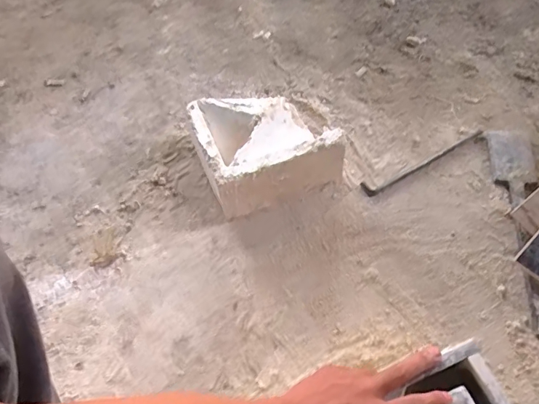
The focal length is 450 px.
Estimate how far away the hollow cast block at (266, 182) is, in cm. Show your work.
Edge pixels: (194, 147), (345, 147)
Actual size ≈ 23.5 cm
Size in the image = 345 − 194 = 151 px
Distance from the camera = focal length × actual size ÷ size in the image = 450 × 23.5 ÷ 151 = 70.0 cm
